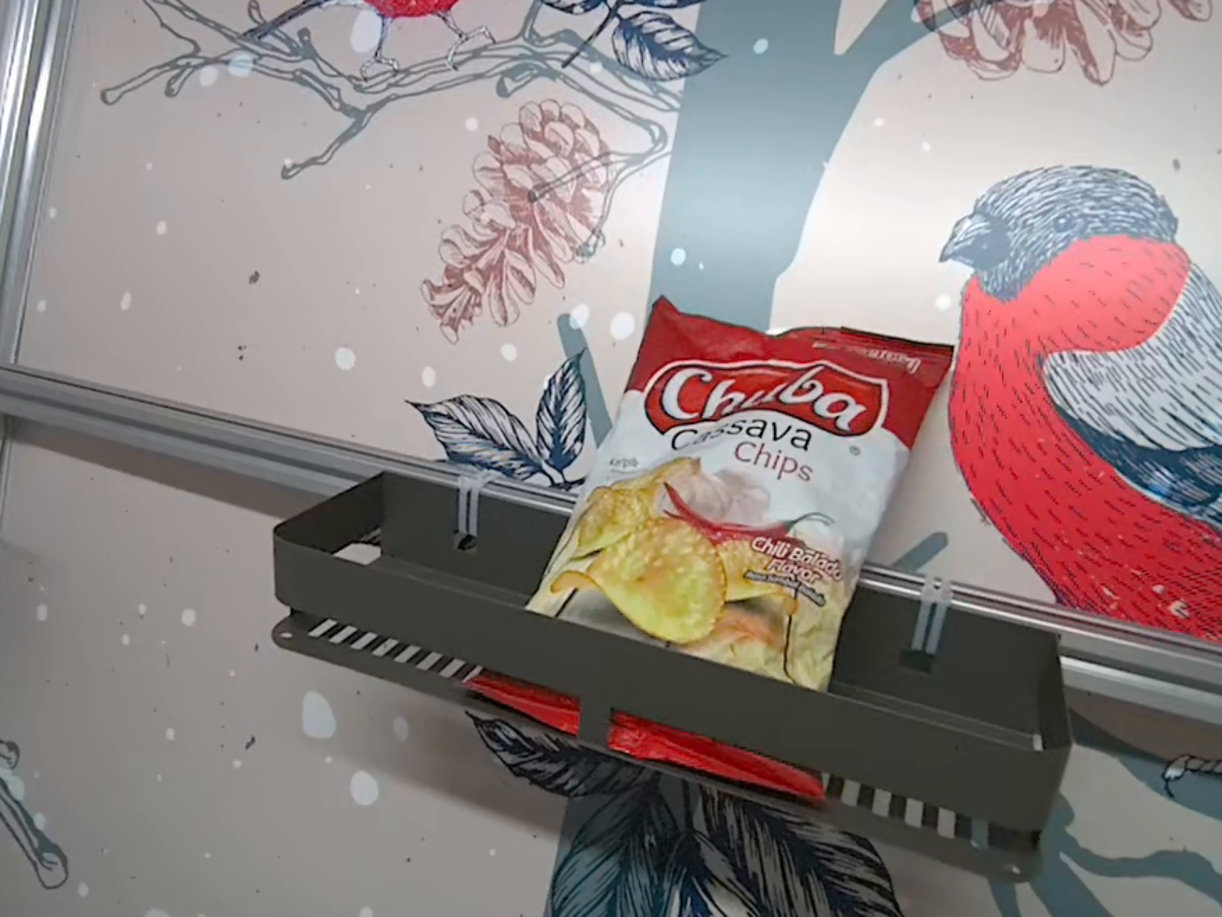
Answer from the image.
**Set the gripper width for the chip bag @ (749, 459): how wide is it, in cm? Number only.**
15.8

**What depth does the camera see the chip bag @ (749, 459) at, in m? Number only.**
0.494

